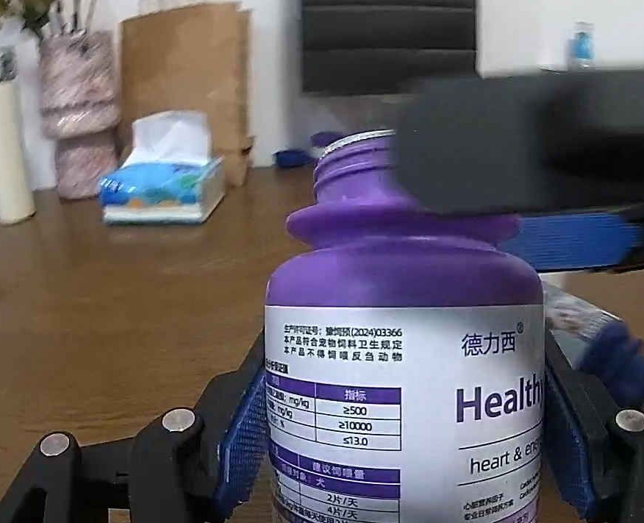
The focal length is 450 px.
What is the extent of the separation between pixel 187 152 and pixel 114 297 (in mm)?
227

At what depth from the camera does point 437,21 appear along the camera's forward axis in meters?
0.54

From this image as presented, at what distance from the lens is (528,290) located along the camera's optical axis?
0.262ft

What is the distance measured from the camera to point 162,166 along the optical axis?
0.50 m

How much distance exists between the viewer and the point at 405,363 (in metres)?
0.07

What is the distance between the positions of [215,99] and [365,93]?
209mm

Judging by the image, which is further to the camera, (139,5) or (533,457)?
(139,5)

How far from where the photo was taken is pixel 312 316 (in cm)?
7.9

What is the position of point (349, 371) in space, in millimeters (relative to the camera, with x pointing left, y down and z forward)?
(-4, 18, 74)

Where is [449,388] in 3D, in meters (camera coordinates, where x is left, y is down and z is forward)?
(-0.020, 0.021, 0.071)

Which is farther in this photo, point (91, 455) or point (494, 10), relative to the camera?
point (494, 10)

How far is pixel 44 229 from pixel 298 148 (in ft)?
1.38

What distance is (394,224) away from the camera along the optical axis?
0.262 ft

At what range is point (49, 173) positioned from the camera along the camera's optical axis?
67.0cm

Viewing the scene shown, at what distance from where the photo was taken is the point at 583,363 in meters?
0.18

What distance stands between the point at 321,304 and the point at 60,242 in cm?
49.4

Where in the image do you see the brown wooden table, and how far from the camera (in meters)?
(40,306), 0.344 meters

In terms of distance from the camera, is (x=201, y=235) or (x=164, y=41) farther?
(x=164, y=41)
